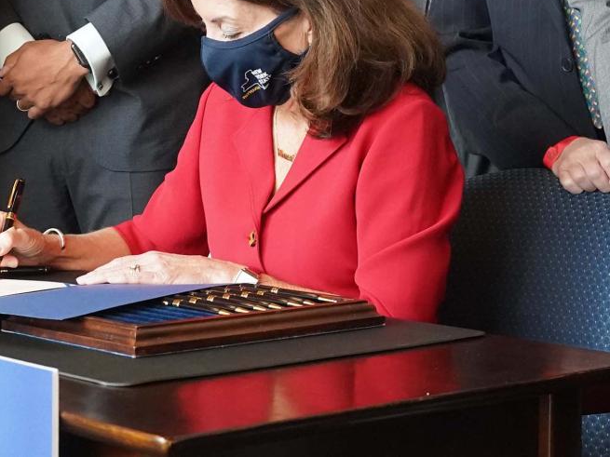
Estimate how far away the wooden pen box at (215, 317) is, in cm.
304.4
